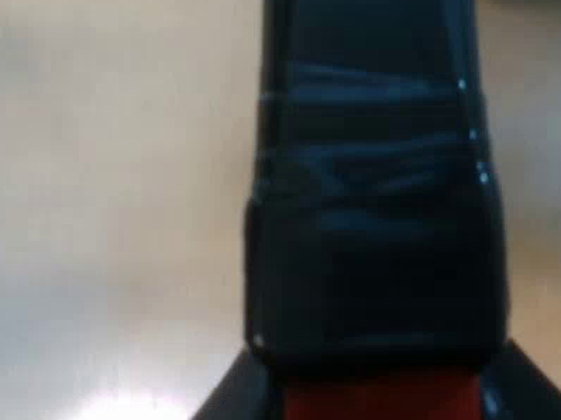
Quick one: the spot at [97, 382] nearer the lens than the handle at [372, 106]?
Answer:
No.
Need the farther of the spot at [398, 48] and the spot at [192, 182] from the camera.
Answer:
spot at [192, 182]
From where this photo was taken, how far away is the spot at [71, 347]? (in cm) Number only.
Answer:
25.2
Which one's further back, the spot at [305, 41] or the spot at [82, 398]?
Answer:
spot at [82, 398]
